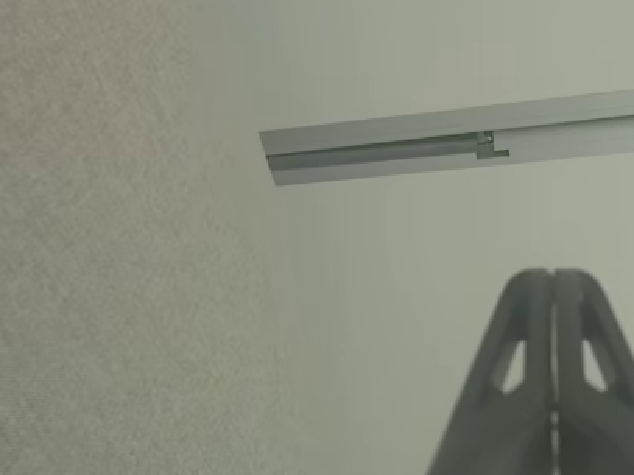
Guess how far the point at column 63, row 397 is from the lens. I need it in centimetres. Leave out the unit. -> 25.7
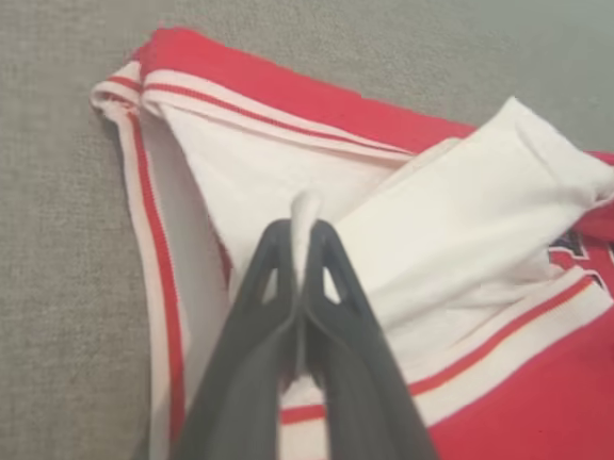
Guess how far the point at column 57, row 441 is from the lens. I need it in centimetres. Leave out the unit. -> 12.0
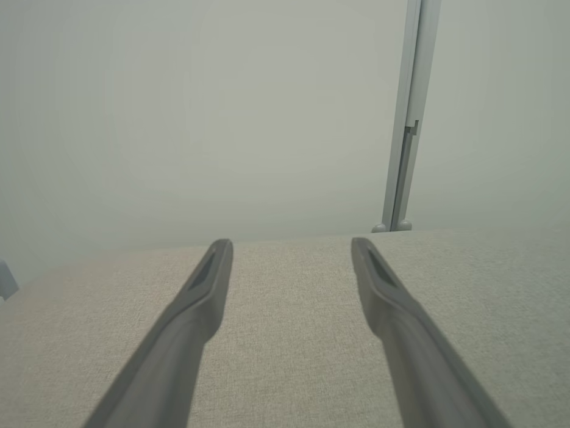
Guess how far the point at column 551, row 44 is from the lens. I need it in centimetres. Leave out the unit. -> 65.6
